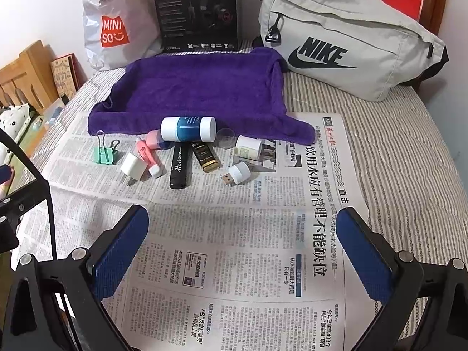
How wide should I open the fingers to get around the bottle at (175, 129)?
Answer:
A gripper closing on the bottle at (175, 129) needs an opening of about 1.4 inches.
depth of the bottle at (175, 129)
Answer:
Looking through the camera, the bottle at (175, 129) is about 11.7 inches away.
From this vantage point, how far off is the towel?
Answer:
In camera coordinates, the towel has a depth of 16.4 inches.
